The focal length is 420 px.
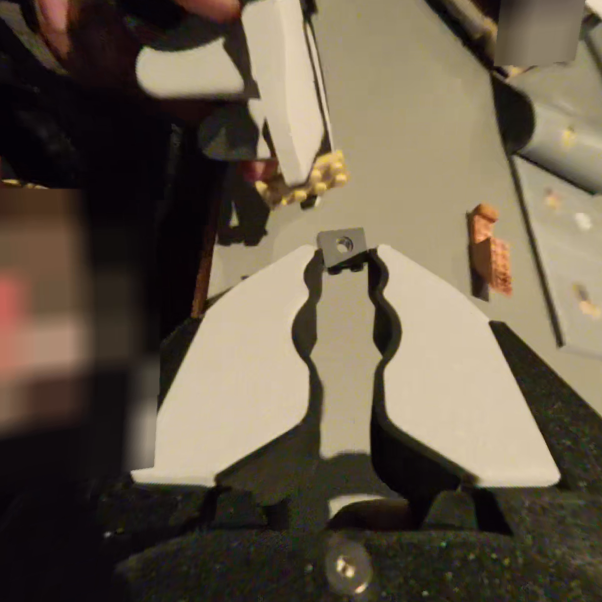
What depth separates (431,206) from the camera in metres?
0.272

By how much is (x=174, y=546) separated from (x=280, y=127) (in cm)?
11.6

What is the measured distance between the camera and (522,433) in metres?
0.068

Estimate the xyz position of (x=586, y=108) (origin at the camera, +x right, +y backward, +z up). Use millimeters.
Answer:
(384, -504, 259)

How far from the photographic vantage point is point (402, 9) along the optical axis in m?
0.373

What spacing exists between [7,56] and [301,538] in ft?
0.993

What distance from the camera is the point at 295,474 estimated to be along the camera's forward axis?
7.5cm

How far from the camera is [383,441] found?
0.072 meters

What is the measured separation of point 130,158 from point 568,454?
31.3cm

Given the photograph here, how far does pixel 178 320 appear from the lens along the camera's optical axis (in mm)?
175

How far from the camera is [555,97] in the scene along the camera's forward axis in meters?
0.468

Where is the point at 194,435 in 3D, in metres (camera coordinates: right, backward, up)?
(-0.017, -0.073, -0.022)

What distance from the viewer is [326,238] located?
0.143 m

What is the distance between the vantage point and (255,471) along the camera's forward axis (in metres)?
0.069

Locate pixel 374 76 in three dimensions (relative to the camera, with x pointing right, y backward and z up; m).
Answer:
(0.058, -0.307, 0.174)
